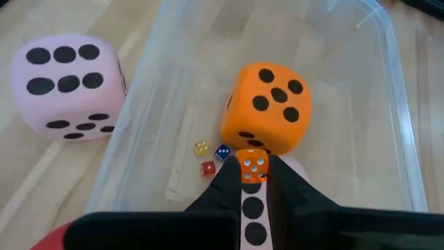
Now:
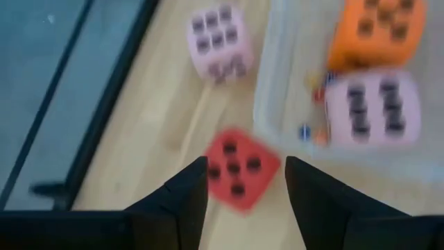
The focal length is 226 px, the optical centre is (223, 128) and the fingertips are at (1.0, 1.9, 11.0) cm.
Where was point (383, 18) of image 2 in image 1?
[276, 98]
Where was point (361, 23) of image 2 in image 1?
[255, 98]
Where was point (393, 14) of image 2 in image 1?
[286, 96]
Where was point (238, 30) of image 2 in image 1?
[105, 75]
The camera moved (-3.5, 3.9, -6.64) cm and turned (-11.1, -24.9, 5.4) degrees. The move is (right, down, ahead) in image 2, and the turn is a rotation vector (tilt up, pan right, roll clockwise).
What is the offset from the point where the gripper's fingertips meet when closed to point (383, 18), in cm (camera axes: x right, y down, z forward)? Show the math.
Same point in image 1: (276, 98)
Lens distortion: small, but the shift is too small to rely on once the turn is undone
Depth by eye ≈ 24.4 cm
Right of the camera ≈ 17.5 cm
Down from the camera ≈ -12.1 cm
From the fingertips = (right, down, depth) - fingertips = (17.5, -12.1, 24.4) - (1.0, 1.9, 11.0) = (16.5, -14.0, 13.4) cm
Is that point where the fingertips would close? no
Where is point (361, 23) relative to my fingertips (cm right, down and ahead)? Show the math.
Same point in image 1: (255, 98)
Lens distortion: small
With the camera's turn undone = (255, 98) rotated by (11.1, 24.9, -5.4) degrees = (368, 32)
Disparity in y = 32 - 23 = 9 px, too small to triangulate
Depth by eye ≈ 25.4 cm
Right of the camera ≈ 15.7 cm
Down from the camera ≈ -12.0 cm
From the fingertips = (right, down, depth) - fingertips = (15.7, -12.0, 25.4) - (1.0, 1.9, 11.0) = (14.7, -13.9, 14.4) cm
Is that point where the fingertips would close? no
